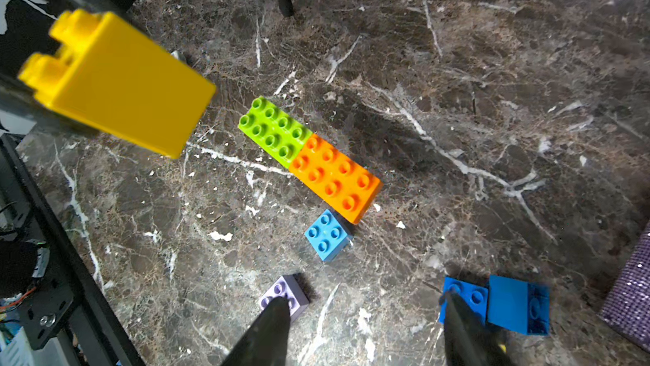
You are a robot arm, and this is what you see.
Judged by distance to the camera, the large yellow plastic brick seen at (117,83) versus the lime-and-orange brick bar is closer.
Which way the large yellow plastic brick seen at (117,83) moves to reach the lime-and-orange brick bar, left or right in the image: right.
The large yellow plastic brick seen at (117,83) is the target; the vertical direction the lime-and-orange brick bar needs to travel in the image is up.
